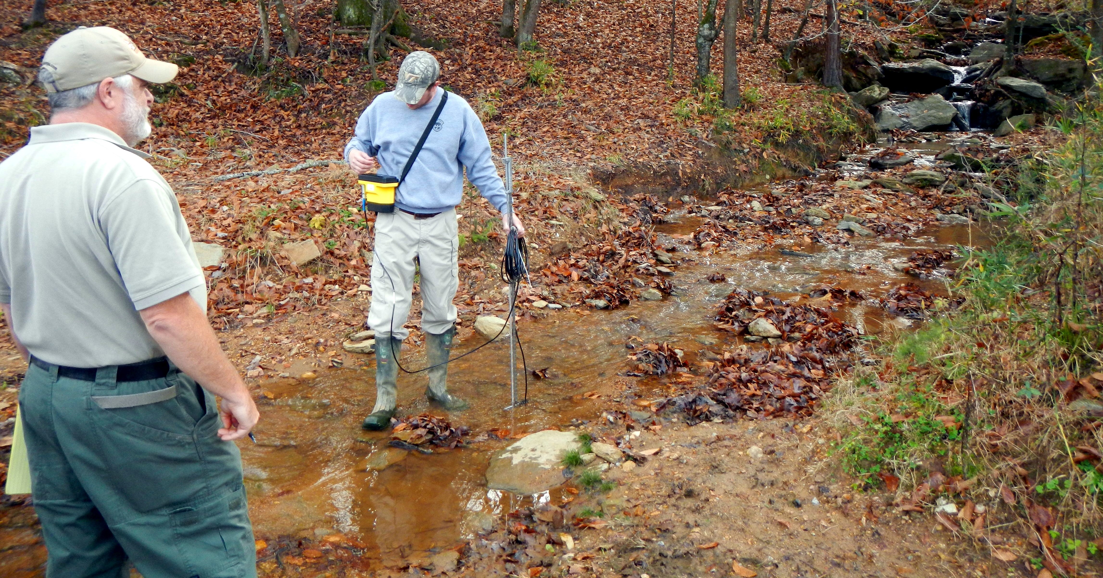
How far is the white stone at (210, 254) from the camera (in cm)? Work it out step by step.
Endpoints: (194, 249), (224, 249)
Real size ~ 30.2 cm
Size in pixels = 224 - 194 = 30 px
Focal length ~ 730 px
Distance from the camera = focal length * real size / size in pixels = 730 * 30.2 / 30 = 734.9 cm
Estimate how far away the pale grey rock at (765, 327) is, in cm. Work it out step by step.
Endpoints: (748, 328), (781, 332)
Real size ~ 31.7 cm
Size in pixels = sqrt((781 - 748)**2 + (332 - 328)**2) = 33 px
Distance from the camera = focal length * real size / size in pixels = 730 * 31.7 / 33 = 701.2 cm
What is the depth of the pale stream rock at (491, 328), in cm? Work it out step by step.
Endpoints: (473, 326), (508, 327)
Real size ~ 32.6 cm
Size in pixels = sqrt((508 - 473)**2 + (327 - 326)**2) = 35 px
Distance from the camera = focal length * real size / size in pixels = 730 * 32.6 / 35 = 679.9 cm
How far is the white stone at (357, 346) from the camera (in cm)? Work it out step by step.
Endpoints: (343, 347), (374, 345)
Real size ~ 28.4 cm
Size in pixels = sqrt((374 - 343)**2 + (347 - 345)**2) = 31 px
Distance from the camera = focal length * real size / size in pixels = 730 * 28.4 / 31 = 668.8 cm
